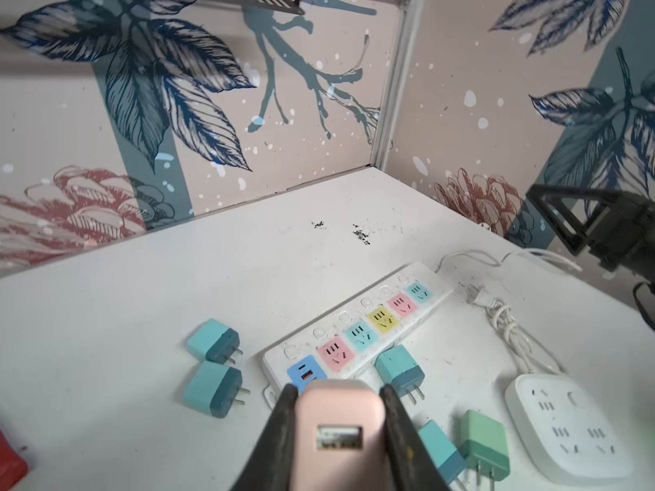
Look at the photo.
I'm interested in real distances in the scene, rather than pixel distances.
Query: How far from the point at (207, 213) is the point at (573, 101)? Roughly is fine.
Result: 75 cm
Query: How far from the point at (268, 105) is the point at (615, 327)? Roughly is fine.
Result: 75 cm
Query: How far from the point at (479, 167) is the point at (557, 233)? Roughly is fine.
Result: 44 cm
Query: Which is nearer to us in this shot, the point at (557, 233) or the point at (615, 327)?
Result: The point at (557, 233)
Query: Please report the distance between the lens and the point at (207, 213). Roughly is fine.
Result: 61 cm
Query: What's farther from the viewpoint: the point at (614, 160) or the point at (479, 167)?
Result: The point at (479, 167)
